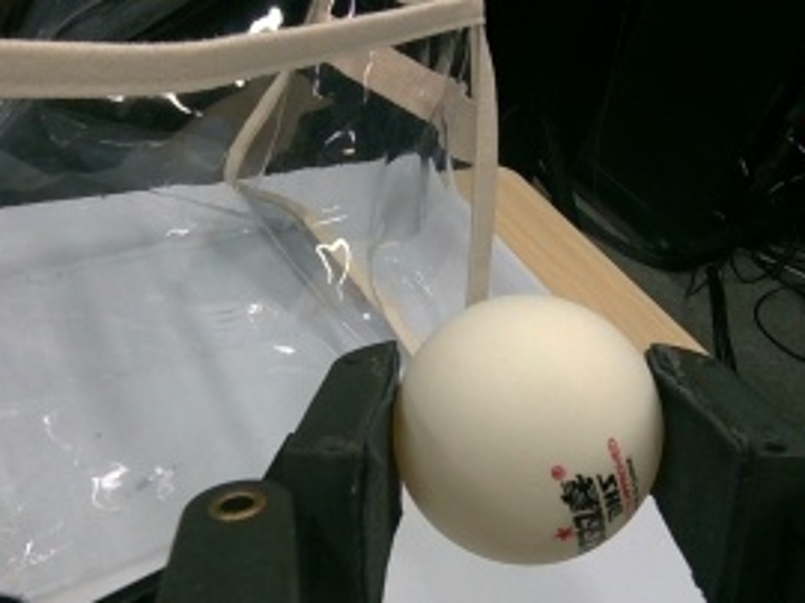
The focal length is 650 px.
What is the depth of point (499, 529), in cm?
8.4
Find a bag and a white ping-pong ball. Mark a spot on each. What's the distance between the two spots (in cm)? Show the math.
Bag: at (120, 285), depth ≈ 37.6 cm
White ping-pong ball: at (526, 428), depth ≈ 8.2 cm
Offset in the image plane ≈ 21.7 cm
Depth offset = 37.6 − 8.2 = 29.4 cm
Total distance = √(offset in the image plane² + depth offset²) = √(21.7² + 29.4²) = 36.5 cm
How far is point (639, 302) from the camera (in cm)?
49.4
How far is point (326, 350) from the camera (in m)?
0.371
